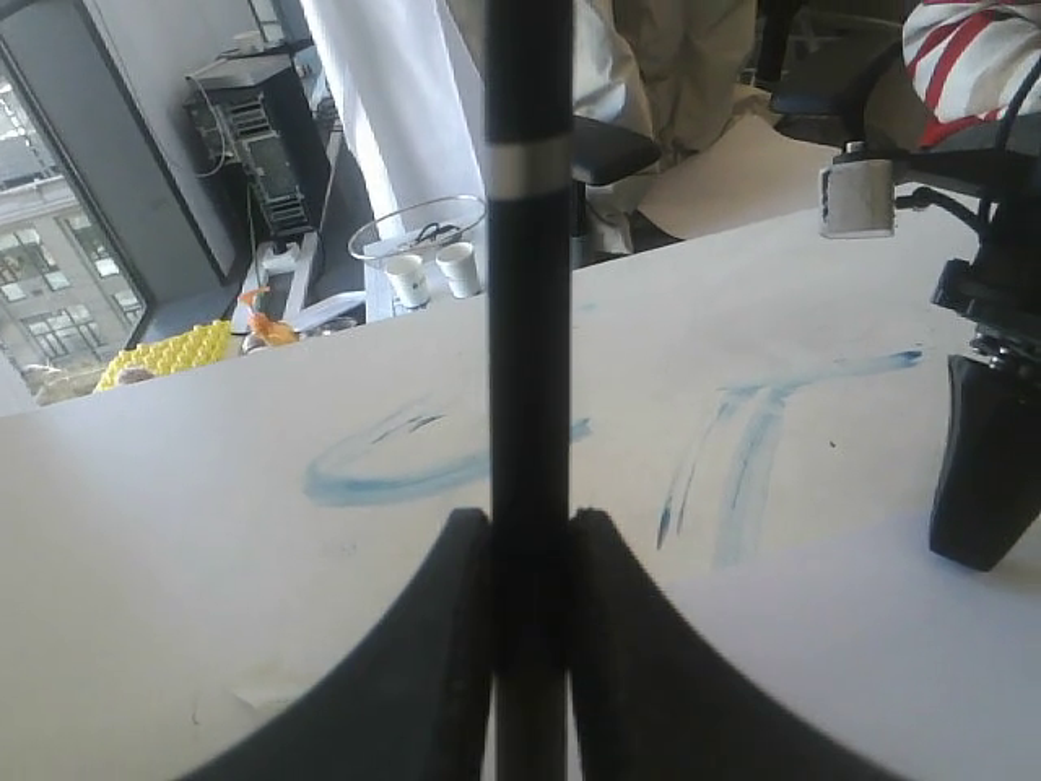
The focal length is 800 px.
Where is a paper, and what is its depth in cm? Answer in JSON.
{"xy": [757, 174], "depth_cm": 129.4}
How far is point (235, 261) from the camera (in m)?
2.374
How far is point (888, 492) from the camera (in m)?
0.334
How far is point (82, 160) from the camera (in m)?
2.036
